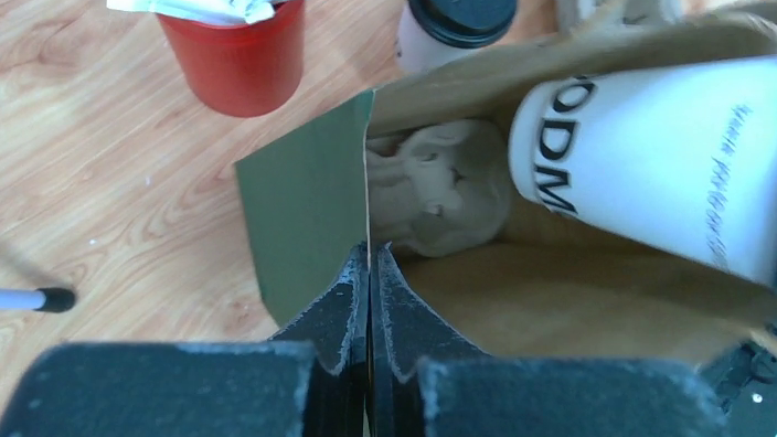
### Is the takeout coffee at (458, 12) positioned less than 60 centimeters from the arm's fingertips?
Yes.

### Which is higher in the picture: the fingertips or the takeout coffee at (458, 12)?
The takeout coffee at (458, 12).

